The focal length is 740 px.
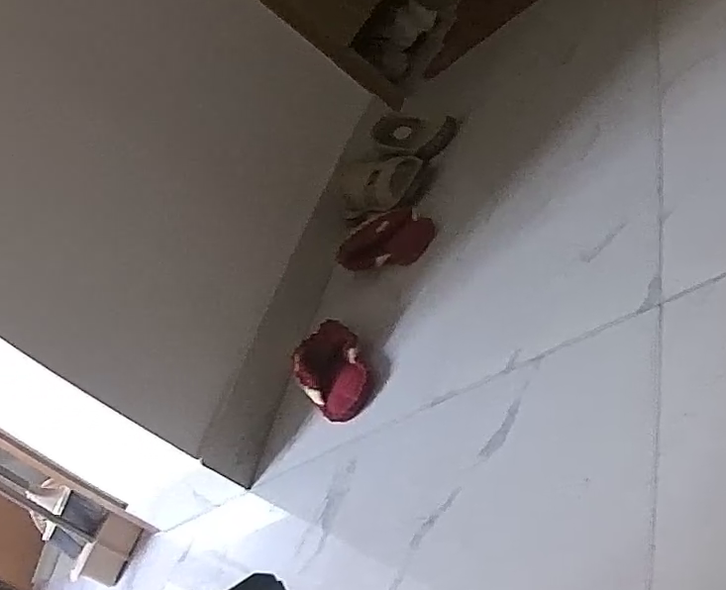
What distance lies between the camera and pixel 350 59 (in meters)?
1.880

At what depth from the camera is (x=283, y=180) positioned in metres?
1.570

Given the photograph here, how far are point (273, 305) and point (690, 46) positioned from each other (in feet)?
2.779

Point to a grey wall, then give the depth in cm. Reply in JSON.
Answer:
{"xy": [29, 109], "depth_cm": 125.2}

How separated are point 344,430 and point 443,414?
0.744ft

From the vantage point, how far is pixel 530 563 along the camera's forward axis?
1.837 ft

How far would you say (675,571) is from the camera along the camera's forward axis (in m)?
0.438

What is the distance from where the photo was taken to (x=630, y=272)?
0.692 meters

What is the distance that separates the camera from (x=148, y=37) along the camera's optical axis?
150.0 centimetres

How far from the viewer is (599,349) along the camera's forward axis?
656 mm

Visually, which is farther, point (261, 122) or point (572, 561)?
point (261, 122)

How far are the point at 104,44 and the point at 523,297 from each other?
107.7 cm

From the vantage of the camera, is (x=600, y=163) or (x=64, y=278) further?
(x=64, y=278)

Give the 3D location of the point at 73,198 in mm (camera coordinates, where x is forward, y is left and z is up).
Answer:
(1242, 516, 183)

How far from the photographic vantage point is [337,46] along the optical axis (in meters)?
1.875

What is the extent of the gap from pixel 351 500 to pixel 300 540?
4.20 inches

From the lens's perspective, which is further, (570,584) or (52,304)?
(52,304)

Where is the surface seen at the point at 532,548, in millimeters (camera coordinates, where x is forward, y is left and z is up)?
(568, -135, -206)
